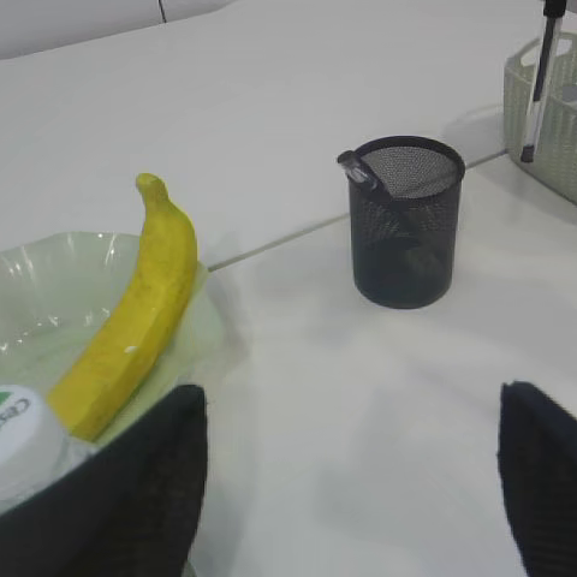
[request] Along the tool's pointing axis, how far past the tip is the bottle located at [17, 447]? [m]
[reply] 0.040 metres
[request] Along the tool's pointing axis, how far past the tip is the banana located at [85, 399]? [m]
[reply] 0.204 metres
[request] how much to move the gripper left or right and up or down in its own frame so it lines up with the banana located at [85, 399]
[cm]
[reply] Left 15.8 centimetres, down 13.0 centimetres
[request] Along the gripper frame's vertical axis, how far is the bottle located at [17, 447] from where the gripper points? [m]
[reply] Down 0.037 metres
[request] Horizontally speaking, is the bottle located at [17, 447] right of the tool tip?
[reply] No
